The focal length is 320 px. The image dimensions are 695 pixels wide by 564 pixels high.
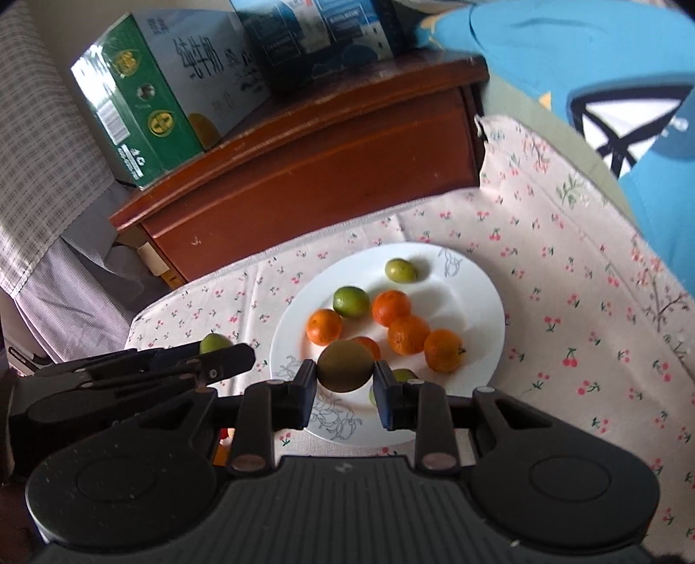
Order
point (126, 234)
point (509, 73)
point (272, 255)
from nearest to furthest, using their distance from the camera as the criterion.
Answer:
1. point (509, 73)
2. point (272, 255)
3. point (126, 234)

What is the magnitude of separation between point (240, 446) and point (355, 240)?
0.338 metres

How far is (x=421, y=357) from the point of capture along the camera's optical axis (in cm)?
24.2

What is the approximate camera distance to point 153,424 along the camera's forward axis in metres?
0.066

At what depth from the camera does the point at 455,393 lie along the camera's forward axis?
0.206m

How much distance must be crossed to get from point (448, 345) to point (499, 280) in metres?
0.103

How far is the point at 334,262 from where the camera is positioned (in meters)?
0.370

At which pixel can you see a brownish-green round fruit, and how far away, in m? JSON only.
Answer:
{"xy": [345, 367], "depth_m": 0.138}

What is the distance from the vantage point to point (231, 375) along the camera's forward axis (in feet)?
0.567

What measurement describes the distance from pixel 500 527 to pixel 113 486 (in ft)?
0.225

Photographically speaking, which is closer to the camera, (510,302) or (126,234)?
(510,302)

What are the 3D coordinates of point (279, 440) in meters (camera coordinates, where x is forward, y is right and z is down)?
(0.242, -0.052, 0.123)

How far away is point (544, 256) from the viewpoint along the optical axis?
0.262 meters

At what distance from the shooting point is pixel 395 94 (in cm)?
27.9

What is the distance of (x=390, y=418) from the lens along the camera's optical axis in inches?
3.71

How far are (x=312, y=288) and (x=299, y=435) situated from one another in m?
0.152

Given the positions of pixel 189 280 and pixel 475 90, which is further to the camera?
pixel 189 280

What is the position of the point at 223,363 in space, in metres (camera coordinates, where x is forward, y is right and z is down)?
(0.170, -0.067, 0.041)
